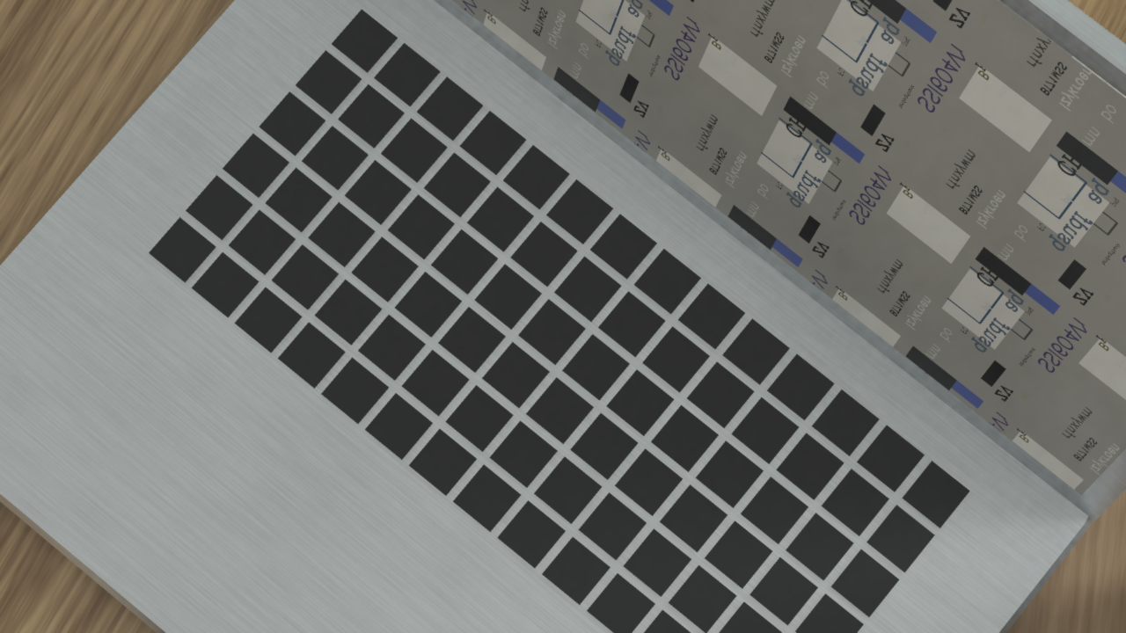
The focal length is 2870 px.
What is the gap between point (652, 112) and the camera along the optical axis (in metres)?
0.944

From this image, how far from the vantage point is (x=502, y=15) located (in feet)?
3.156

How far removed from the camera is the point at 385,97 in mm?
978

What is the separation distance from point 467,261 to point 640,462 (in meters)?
0.090

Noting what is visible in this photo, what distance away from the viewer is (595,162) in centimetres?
97.3

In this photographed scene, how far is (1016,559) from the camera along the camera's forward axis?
94.6 centimetres

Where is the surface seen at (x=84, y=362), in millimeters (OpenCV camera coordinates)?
(-160, 15, 958)

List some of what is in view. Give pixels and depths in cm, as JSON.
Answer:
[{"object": "laptop", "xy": [584, 319], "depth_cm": 96.2}]

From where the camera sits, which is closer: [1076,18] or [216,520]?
[1076,18]

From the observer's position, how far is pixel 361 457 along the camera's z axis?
0.952 m

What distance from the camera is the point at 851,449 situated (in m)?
0.952

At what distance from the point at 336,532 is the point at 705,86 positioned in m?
0.191

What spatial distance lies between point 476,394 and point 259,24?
0.149 meters

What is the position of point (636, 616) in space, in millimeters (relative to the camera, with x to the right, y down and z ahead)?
(24, 98, 940)

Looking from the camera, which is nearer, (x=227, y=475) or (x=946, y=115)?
(x=946, y=115)

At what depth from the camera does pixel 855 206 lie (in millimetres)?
905

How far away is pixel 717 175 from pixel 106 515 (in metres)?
0.231

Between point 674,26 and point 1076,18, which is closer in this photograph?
point 1076,18
